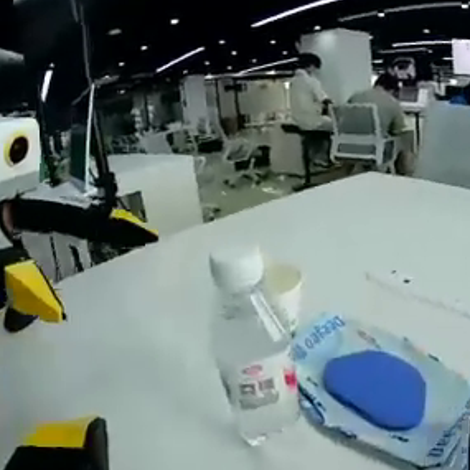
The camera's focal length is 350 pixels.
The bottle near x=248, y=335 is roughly 2.0 inches across.
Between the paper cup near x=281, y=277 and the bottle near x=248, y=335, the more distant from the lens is the paper cup.
